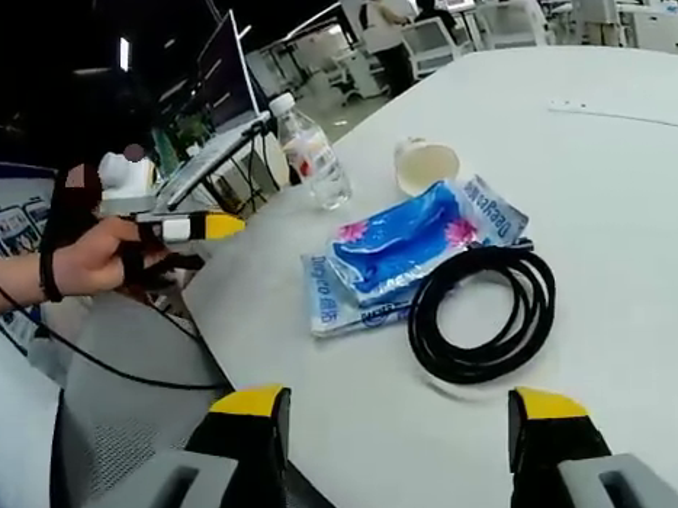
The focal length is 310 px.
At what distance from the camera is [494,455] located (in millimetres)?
137

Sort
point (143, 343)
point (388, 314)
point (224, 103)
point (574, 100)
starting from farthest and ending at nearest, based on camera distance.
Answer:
point (224, 103) → point (574, 100) → point (143, 343) → point (388, 314)

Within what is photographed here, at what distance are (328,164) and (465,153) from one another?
19.2cm

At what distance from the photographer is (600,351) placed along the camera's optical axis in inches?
5.44

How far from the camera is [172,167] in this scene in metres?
1.208

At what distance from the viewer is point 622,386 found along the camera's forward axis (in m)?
0.114

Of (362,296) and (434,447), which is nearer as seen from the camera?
(434,447)

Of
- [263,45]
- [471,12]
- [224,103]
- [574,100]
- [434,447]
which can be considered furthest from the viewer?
[263,45]

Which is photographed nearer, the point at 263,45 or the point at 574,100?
the point at 574,100

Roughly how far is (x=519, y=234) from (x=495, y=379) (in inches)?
4.87

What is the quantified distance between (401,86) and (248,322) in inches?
131.18

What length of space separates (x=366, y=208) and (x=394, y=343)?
0.697 feet

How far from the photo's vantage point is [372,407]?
206mm

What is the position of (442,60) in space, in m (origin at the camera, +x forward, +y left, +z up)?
(2.158, -0.827, 1.687)

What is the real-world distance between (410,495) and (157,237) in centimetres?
33.5

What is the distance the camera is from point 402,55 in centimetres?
269.8

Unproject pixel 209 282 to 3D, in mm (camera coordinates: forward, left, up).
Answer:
(496, 225, -49)

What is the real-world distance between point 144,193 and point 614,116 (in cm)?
63.6

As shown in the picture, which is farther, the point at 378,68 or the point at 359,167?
the point at 378,68

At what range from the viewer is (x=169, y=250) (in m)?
0.332

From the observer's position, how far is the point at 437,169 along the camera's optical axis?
33.4 centimetres

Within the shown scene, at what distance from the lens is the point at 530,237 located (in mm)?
235

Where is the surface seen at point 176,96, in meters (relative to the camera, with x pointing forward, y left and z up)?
(4.242, 2.923, 2.613)
